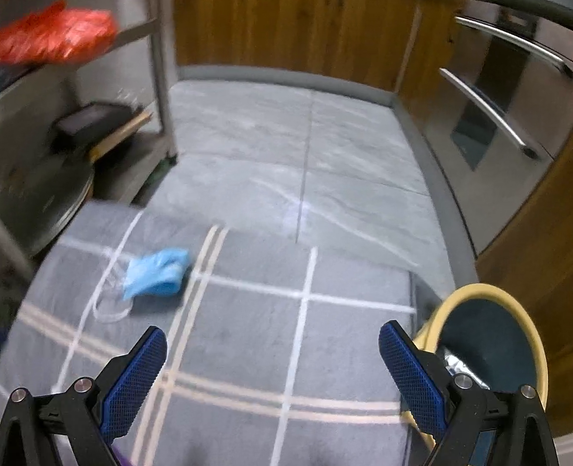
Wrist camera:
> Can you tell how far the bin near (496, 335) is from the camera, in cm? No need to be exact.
The depth is 30 cm.
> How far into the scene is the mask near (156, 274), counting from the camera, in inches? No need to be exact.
About 10 in.
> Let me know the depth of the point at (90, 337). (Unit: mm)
Depth: 224 mm.
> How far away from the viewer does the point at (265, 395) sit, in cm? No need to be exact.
Looks like 22 cm.
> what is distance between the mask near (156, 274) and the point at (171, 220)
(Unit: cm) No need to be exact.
That's roughly 11 cm.
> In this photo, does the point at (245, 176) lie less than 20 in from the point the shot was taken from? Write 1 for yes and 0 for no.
0
